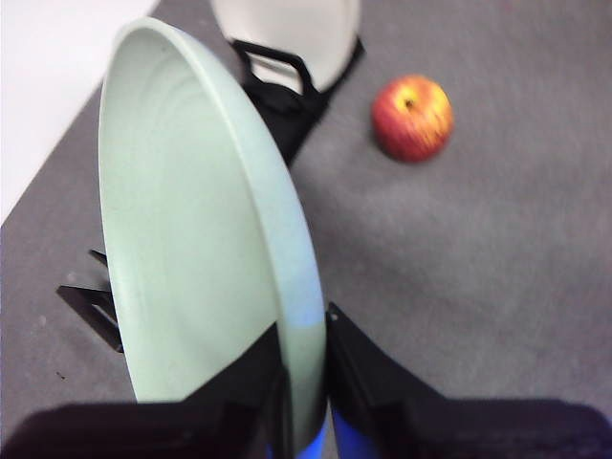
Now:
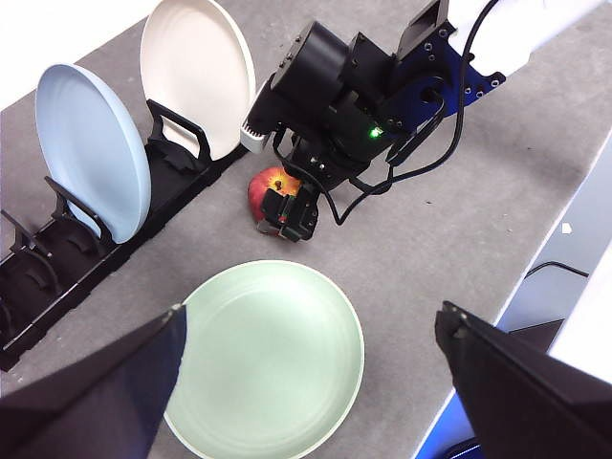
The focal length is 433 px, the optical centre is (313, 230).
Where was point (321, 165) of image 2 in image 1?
moved
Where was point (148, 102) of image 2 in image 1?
[232, 43]
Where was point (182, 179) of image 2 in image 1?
[288, 123]
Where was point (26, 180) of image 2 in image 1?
hidden
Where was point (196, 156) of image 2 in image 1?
[298, 92]
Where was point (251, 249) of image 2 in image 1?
[387, 183]
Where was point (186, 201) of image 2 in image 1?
[300, 146]
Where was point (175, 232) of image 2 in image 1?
[297, 184]
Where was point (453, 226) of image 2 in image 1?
out of view
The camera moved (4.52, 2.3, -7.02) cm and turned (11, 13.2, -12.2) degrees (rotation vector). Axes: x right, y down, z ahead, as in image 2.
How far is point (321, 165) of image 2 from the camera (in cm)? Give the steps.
In image 1: it moved, so can't triangulate
Depth by eye ≈ 41.1 cm
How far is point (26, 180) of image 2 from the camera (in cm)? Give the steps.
In image 1: hidden, so can't triangulate
Depth by eye ≈ 62.8 cm
